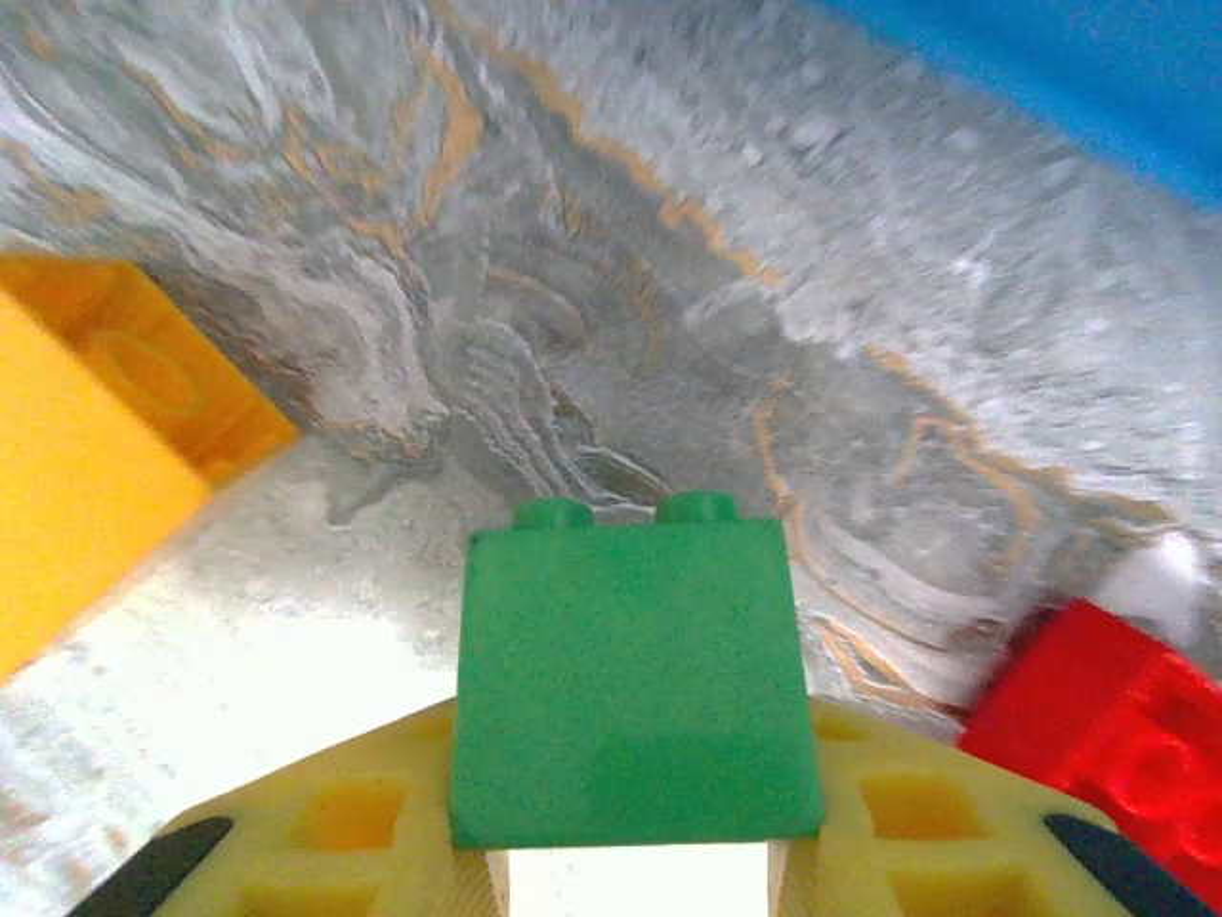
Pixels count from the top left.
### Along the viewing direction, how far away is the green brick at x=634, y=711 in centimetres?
About 6.9 cm.

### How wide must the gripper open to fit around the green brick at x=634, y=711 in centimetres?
About 3.2 cm.

